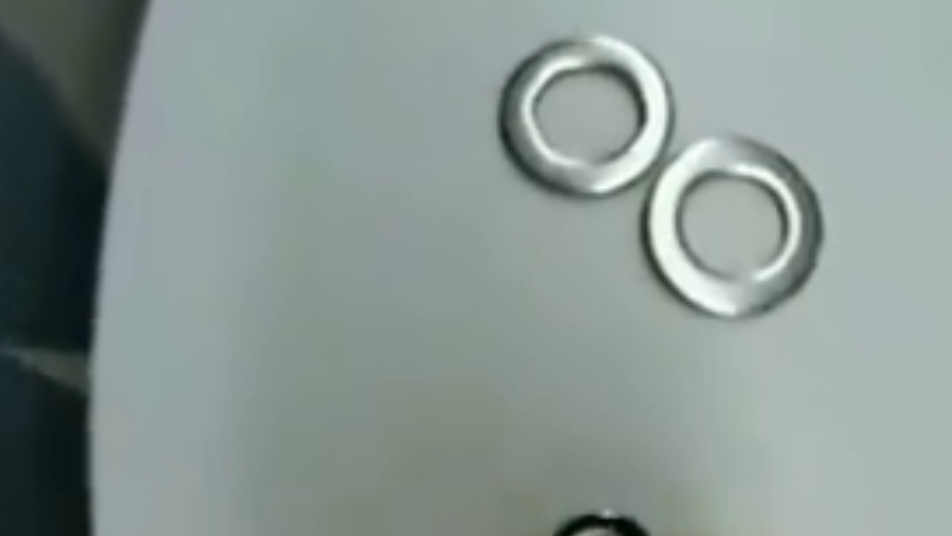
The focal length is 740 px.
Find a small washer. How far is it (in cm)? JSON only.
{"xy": [719, 155], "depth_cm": 14.4}
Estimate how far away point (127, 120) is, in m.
0.151
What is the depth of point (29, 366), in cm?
13.6
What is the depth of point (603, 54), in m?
0.152
